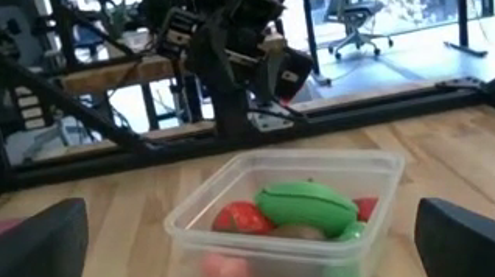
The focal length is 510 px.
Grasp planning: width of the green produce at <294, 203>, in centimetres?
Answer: Approximately 3.8 centimetres.
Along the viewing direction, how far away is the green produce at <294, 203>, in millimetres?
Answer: It's about 433 millimetres away.
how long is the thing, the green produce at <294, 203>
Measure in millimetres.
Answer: My estimate is 87 millimetres.
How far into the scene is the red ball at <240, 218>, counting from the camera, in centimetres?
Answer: Somewhere near 44.3 centimetres.
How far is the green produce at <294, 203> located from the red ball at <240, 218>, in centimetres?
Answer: Approximately 4.9 centimetres.
